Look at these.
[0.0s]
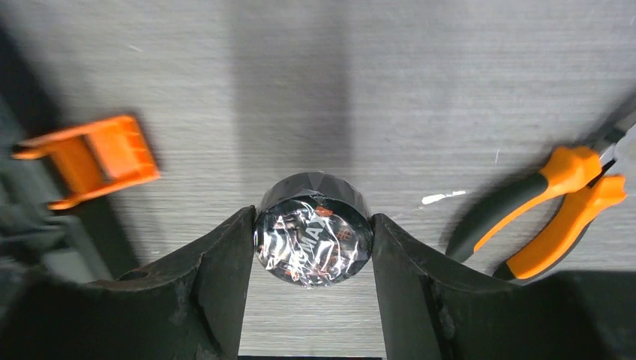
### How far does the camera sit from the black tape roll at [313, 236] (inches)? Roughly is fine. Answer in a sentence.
The camera sees the black tape roll at [313, 236] at a depth of 5 in.

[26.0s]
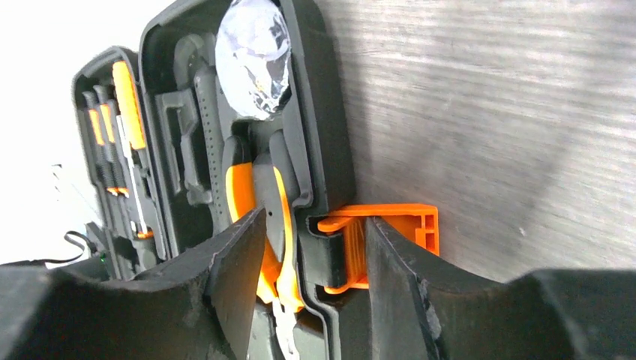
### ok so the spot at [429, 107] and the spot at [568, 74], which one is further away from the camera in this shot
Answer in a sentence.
Of the spot at [429, 107] and the spot at [568, 74], the one farther from the camera is the spot at [429, 107].

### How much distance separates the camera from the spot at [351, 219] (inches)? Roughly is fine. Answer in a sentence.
In camera coordinates, the spot at [351, 219] has a depth of 5 in.

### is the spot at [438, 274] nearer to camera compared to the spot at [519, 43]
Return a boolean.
True

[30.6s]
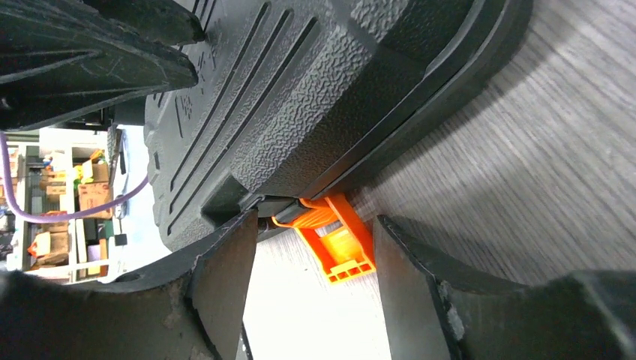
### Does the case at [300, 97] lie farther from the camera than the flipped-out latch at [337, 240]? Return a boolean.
False

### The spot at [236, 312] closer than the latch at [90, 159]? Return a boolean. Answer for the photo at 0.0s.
True

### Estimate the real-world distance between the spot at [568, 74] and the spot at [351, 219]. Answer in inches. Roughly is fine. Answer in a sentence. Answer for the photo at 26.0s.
The distance from the spot at [568, 74] to the spot at [351, 219] is 4 in.

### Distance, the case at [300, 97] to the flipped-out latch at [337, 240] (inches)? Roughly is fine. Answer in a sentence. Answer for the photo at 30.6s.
The 3D distance between the case at [300, 97] and the flipped-out latch at [337, 240] comes to 4 in.

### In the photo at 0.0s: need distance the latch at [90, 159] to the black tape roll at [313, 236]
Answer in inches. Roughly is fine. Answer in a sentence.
Measured in 3D, the distance from the latch at [90, 159] to the black tape roll at [313, 236] is 5 in.

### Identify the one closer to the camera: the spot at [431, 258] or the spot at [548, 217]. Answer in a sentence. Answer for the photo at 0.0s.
Of the spot at [431, 258] and the spot at [548, 217], the one in front from the camera's view is the spot at [431, 258].

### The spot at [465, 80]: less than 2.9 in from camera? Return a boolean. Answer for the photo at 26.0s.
False

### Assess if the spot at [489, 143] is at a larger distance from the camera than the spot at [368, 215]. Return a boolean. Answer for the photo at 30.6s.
False

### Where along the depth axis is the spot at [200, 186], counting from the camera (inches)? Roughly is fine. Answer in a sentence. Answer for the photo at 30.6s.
From the lens, the spot at [200, 186] is about 6 in away.

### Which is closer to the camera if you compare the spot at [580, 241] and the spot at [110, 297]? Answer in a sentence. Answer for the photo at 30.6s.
For the spot at [580, 241] versus the spot at [110, 297], closer to the camera is the spot at [110, 297].

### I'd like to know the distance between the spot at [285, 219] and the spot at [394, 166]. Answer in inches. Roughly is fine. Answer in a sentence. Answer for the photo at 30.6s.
Measured in 3D, the distance from the spot at [285, 219] to the spot at [394, 166] is 2 in.

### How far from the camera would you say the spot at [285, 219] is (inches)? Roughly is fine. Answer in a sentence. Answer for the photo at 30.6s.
The distance between the lens and the spot at [285, 219] is 6 in.

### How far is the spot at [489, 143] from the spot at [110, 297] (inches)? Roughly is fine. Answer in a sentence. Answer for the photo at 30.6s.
In the real scene, the spot at [489, 143] and the spot at [110, 297] are separated by 5 in, point to point.

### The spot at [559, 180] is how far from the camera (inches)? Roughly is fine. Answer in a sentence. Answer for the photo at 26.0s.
The depth of the spot at [559, 180] is 4 in.

